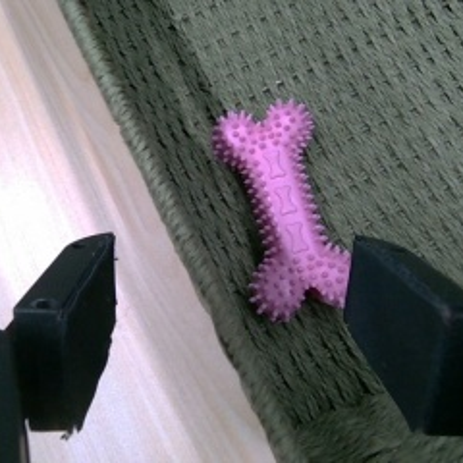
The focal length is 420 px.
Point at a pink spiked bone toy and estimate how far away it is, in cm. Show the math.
Location: (261, 147)
Endpoints: (262, 122), (304, 295)
Size in pixels = sqrt((304 - 262)**2 + (295 - 122)**2) = 178 px
Physical size ~ 9.5 cm
Depth = focal length * physical size / size in pixels = 420 * 9.5 / 178 = 22.4 cm
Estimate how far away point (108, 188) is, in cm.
26.5
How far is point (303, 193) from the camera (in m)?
0.22
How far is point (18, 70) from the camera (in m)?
0.29
